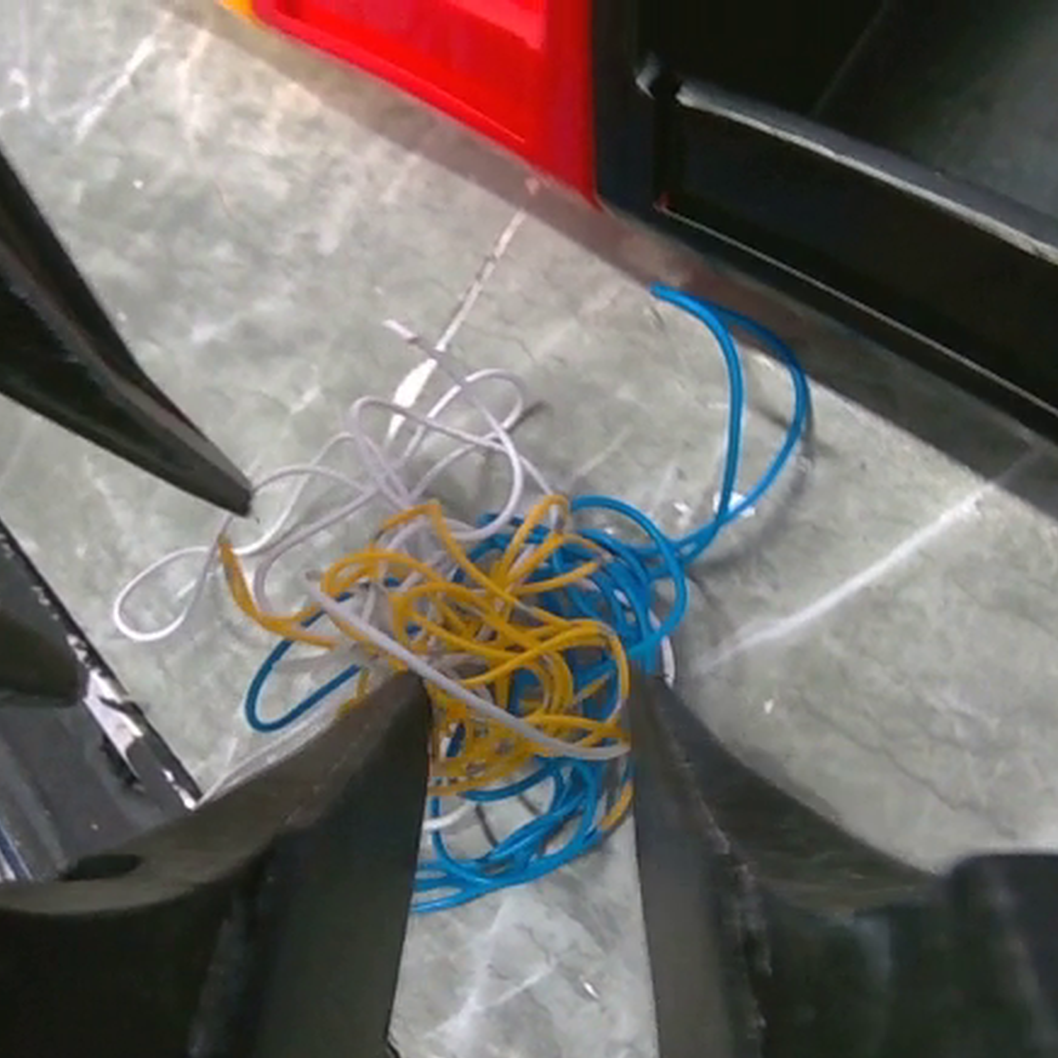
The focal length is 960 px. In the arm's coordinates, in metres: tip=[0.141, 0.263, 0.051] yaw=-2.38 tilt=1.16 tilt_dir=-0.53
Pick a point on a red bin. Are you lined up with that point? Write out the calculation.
Red bin: at (447, 49)
Where the gripper would land if lowered straight down: (598, 705)
Offset right in the picture ≈ -0.018 m
Offset up in the picture ≈ 0.122 m
Picture right, in the arm's axes = (cos(yaw), sin(yaw)) = (cos(-2.38), sin(-2.38)) = (-0.724, -0.690)
Picture up, in the arm's axes = (-sin(yaw), cos(yaw)) = (0.690, -0.724)
Move = offset right * picture right + offset up * picture up = -0.018 * (-0.724, -0.690) + 0.122 * (0.690, -0.724) = (0.097, -0.076) m
Goal = tip + move = (0.141, 0.263) + (0.097, -0.076) = (0.238, 0.187) m
Length of the move = sqrt(0.097^2 + (-0.076)^2) = 0.123 m
Lined up (within 0.02 m)? 0.123 >= 0.02, so no
